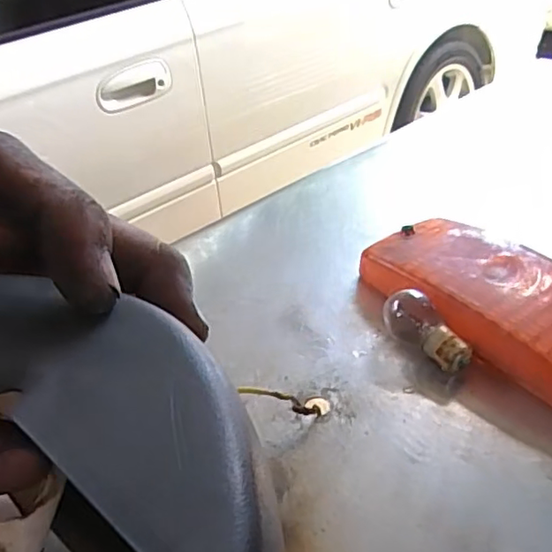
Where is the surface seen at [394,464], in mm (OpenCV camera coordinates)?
(44, 70, 211)

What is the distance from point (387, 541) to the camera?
0.614 ft

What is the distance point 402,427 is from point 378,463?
0.020 m

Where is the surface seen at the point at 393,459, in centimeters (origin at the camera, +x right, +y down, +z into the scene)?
(4.4, 6.9, 21.2)

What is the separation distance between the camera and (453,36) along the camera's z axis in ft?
6.688

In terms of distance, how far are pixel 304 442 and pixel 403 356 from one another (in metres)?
0.067

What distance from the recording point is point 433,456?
21.4 cm

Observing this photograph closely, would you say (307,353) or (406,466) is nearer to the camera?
(406,466)

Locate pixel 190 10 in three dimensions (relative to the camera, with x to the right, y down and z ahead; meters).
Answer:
(-0.206, -0.650, 1.465)

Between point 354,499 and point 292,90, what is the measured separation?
2.082 m

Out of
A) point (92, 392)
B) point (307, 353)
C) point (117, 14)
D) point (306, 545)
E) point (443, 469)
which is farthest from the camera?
point (117, 14)

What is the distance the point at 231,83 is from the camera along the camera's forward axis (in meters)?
1.806

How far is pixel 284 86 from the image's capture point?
2098mm

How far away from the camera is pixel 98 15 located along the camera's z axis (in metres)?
1.275

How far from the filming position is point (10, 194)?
0.140 metres

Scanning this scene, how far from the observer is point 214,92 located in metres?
1.910

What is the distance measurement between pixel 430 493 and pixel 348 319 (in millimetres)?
101

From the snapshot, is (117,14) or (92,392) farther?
(117,14)

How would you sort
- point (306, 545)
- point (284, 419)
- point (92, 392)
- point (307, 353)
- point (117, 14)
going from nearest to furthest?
point (92, 392) → point (306, 545) → point (284, 419) → point (307, 353) → point (117, 14)

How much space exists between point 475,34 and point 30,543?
229.0 cm

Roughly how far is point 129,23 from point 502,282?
1.292 m

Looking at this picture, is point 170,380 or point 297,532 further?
point 297,532

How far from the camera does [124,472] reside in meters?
0.108
